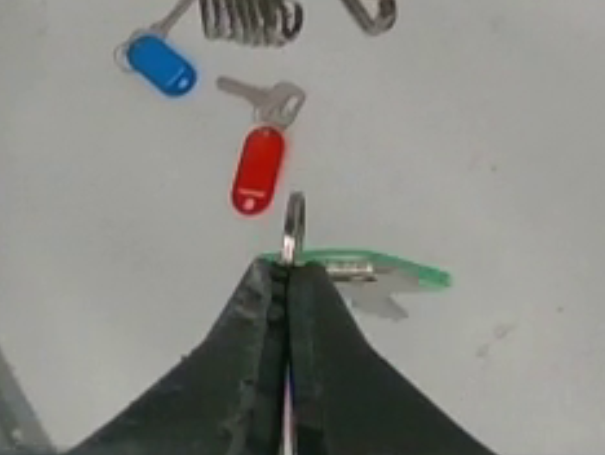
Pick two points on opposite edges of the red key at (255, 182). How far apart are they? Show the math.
Real span ≈ 4.6 cm
Endpoints: (248, 213), (268, 127)
Span in pixels = √((268 - 248)² + (213 - 127)²) = 88 px
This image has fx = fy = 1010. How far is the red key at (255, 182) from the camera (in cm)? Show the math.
Distance from the camera = focal length × real span / span in pixels = 1010 × 4.6 / 88 = 52.8 cm
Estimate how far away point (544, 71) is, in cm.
51.1
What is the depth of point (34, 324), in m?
0.521
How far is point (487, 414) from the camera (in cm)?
44.5
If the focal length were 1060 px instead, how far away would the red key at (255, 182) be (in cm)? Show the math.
Distance from the camera = focal length × real span / span in pixels = 1060 × 4.6 / 88 = 55.4 cm
